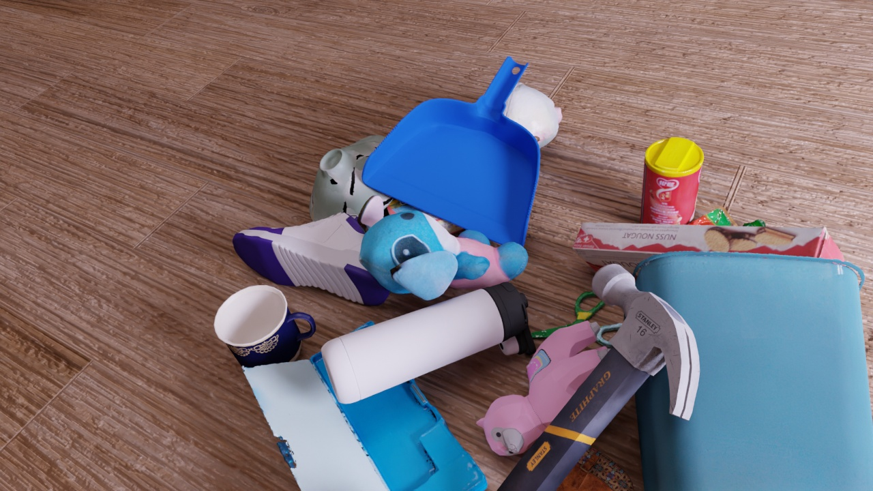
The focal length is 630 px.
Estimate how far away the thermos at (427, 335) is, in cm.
68.3
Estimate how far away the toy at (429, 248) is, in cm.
75.9
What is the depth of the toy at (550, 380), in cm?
65.6
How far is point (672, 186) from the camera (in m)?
0.759
